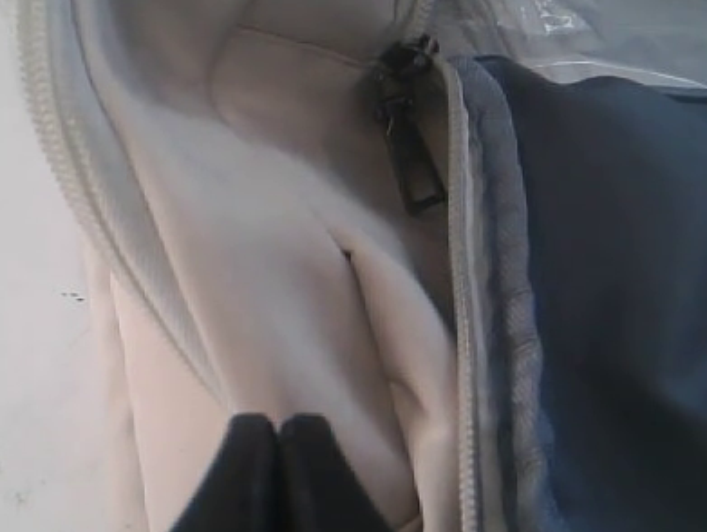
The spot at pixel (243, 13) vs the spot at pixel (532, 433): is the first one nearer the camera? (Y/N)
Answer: N.
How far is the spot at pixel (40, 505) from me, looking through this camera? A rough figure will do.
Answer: Approximately 24 cm.
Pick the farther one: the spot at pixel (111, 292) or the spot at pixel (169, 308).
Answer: The spot at pixel (111, 292).
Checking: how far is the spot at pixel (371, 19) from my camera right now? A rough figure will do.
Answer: Close to 18 cm.
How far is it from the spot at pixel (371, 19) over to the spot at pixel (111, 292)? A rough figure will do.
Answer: I'd say 15 cm.
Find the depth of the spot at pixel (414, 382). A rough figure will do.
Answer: Estimated at 15 cm.
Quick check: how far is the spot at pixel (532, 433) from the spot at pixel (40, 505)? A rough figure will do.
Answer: Roughly 16 cm in a straight line.
